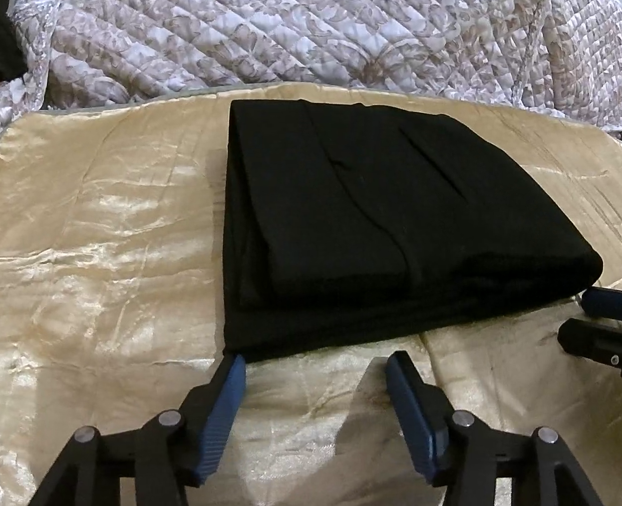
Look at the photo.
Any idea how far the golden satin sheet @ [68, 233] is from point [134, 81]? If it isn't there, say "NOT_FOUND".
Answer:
approx 0.26 m
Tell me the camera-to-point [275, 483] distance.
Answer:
Its depth is about 0.08 m.
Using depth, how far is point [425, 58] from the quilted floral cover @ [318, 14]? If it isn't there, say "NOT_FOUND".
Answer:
Estimated: 0.16 m.
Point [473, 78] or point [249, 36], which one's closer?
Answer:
It's point [249, 36].
